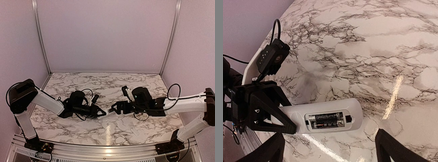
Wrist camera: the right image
Prompt: Work out how far the slim white remote control @ (323, 118) is from the camera's viewpoint.
A: 0.255 metres
B: 0.141 metres
C: 0.829 metres
D: 0.460 metres
Response: B: 0.141 metres

Prompt: Which way, and how far, should the hand shift sideways to be centered on the slim white remote control @ (323, 118)?
Response: 0.007 metres to the left.

